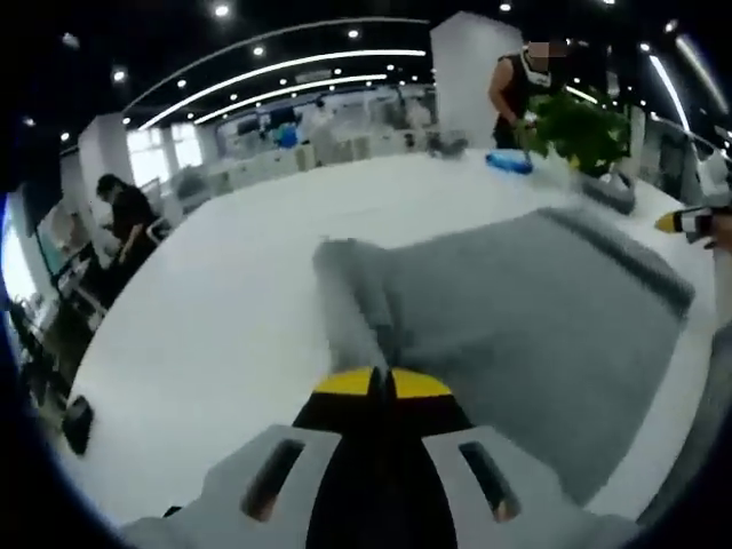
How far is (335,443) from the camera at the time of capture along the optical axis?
0.059 meters

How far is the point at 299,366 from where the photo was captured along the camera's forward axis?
21.0 cm

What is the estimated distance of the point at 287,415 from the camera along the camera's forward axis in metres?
0.166

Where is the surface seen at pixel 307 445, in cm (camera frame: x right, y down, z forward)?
(-2.1, 5.2, 5.6)

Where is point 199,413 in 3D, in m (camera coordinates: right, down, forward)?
(-0.177, 0.143, 0.161)

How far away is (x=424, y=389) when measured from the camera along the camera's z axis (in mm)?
94

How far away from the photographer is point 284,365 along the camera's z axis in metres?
0.213

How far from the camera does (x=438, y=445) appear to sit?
56mm

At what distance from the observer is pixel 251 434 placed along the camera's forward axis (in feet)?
0.495

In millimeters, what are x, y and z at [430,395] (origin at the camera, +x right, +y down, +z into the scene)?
(22, 51, 89)

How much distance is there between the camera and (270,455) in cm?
4.8

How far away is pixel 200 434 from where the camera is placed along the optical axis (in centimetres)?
14.2
